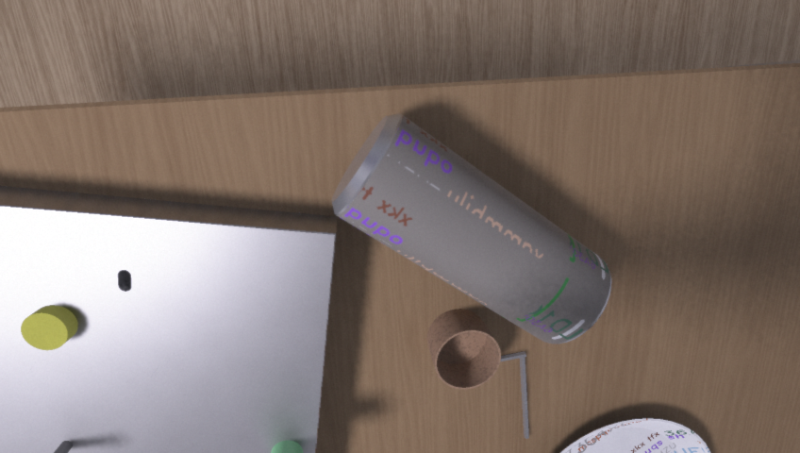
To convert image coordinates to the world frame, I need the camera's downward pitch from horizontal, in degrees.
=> 72°
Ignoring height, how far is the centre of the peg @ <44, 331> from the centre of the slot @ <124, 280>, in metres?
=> 0.037 m
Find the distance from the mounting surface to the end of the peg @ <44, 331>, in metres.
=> 0.007 m
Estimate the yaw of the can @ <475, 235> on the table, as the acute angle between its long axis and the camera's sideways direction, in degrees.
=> 35°
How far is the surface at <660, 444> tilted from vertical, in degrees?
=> 90°
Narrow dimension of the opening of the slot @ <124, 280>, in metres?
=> 0.006 m
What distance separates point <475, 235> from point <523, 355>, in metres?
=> 0.118 m
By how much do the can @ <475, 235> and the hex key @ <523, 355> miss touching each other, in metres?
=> 0.032 m
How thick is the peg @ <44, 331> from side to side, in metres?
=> 0.018 m
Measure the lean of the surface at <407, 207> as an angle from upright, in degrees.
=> 84°
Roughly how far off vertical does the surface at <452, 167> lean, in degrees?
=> 40°
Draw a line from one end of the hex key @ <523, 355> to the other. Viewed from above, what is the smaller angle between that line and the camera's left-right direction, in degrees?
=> 82°
